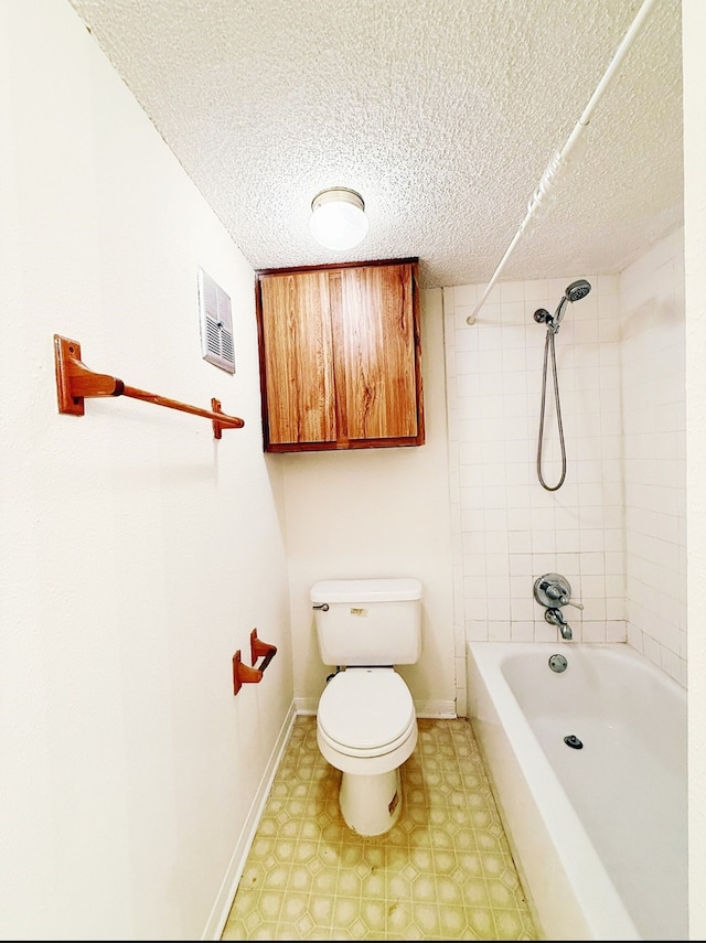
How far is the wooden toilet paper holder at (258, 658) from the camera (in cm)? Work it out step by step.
Edges: (272, 644), (233, 695)
Physical size: about 17.9 cm
Apparent size = sqrt((272 - 233)^2 + (695 - 644)^2) = 64 px
Focal length: about 370 px
Depth = focal length * physical size / apparent size = 370 * 17.9 / 64 = 103.5 cm
